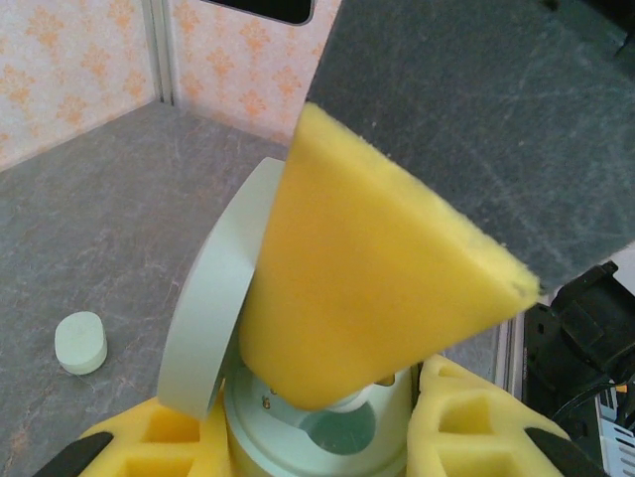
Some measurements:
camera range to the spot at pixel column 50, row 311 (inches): 16.0
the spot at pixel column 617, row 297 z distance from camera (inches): 12.8
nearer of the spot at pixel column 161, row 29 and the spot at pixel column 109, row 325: spot at pixel column 109, row 325
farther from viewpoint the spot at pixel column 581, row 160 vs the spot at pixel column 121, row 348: spot at pixel column 121, row 348
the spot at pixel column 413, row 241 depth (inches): 1.6
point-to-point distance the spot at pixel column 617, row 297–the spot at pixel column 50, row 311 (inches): 21.2
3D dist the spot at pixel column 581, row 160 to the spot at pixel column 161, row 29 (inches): 32.9
